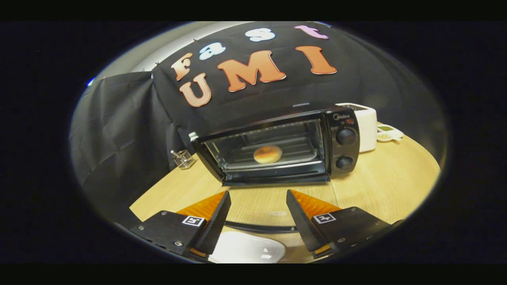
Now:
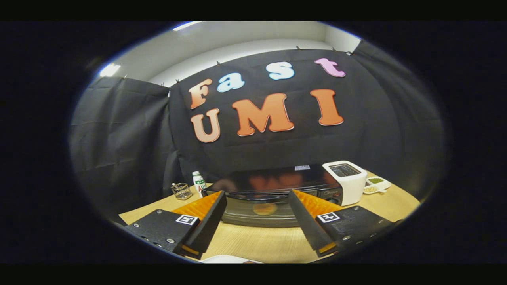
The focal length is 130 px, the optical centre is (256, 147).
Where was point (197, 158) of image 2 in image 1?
[195, 124]
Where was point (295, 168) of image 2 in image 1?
[293, 106]
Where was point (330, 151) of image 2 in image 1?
[329, 97]
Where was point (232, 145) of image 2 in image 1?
[226, 102]
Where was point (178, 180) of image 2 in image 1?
[180, 150]
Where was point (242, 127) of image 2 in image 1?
[232, 83]
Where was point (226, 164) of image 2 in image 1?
[224, 122]
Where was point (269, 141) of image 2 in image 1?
[263, 92]
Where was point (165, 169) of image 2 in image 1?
[166, 143]
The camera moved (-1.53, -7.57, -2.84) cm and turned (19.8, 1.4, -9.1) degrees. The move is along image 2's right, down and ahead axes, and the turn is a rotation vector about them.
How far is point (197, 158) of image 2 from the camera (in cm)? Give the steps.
Match in image 1: (195, 124)
Lens distortion: too large to triangulate
Depth ≈ 99.6 cm
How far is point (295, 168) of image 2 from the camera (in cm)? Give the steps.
Match in image 1: (293, 106)
Lens distortion: too large to triangulate
Depth ≈ 43.0 cm
